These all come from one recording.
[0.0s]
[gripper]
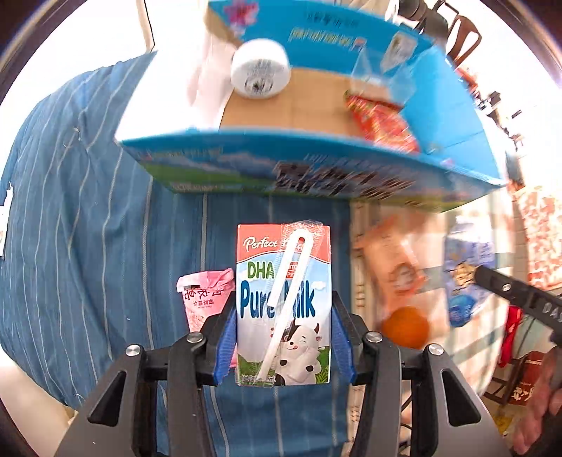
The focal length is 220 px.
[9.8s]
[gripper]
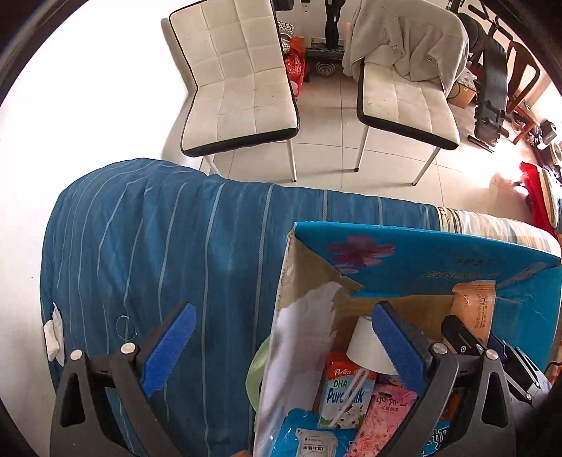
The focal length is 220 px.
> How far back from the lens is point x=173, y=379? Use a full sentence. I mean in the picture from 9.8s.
The z-distance from the camera to point x=173, y=379 is 8.6 inches.
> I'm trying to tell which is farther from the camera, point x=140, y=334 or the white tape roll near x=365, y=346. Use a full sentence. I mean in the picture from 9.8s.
Of point x=140, y=334 and the white tape roll near x=365, y=346, the more distant from the viewpoint is point x=140, y=334.
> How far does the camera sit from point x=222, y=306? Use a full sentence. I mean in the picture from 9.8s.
Point x=222, y=306 sits 9.2 inches from the camera.
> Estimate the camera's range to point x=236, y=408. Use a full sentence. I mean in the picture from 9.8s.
Point x=236, y=408 is at a depth of 8.2 inches.
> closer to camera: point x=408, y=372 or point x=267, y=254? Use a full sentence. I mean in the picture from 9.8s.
Comparing how far point x=408, y=372 and point x=267, y=254 are from the camera, the nearer is point x=408, y=372.
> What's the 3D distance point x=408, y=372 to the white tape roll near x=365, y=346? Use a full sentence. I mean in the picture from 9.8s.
The real-world distance between point x=408, y=372 and the white tape roll near x=365, y=346 is approximately 4.0 inches.
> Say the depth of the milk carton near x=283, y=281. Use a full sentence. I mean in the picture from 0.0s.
The milk carton near x=283, y=281 lies at roughly 4.0 inches from the camera.
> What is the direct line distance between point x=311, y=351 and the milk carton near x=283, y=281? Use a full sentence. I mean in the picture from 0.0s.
Going straight from point x=311, y=351 to the milk carton near x=283, y=281 covers 1.5 inches.
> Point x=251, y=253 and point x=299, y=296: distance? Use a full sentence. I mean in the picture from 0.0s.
A straight line from point x=251, y=253 to point x=299, y=296 would be 1.2 inches long.
